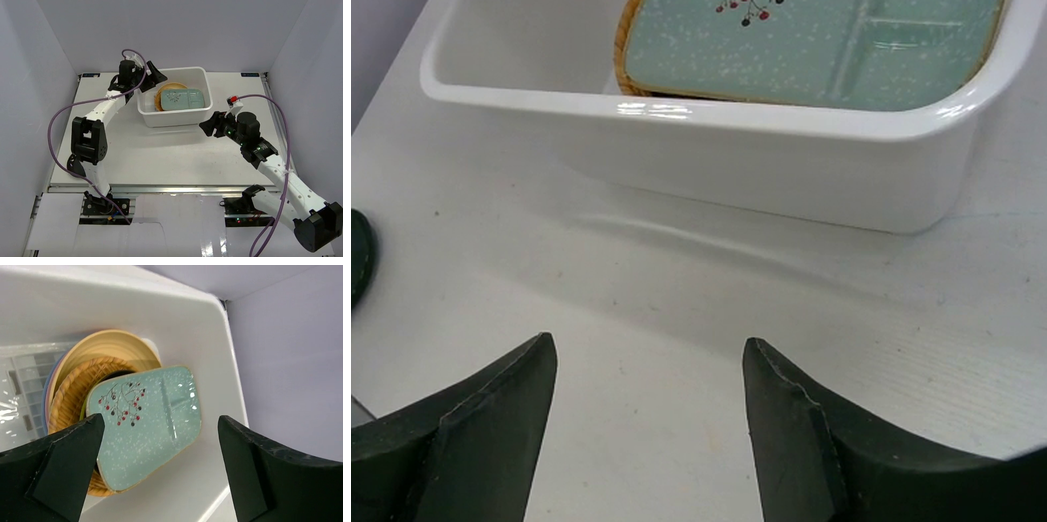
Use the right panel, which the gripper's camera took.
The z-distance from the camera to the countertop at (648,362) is 389mm.
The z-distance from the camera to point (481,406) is 89mm.
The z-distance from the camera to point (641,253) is 427mm.
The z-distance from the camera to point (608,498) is 364mm.
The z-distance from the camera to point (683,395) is 369mm.
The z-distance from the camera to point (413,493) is 65mm.
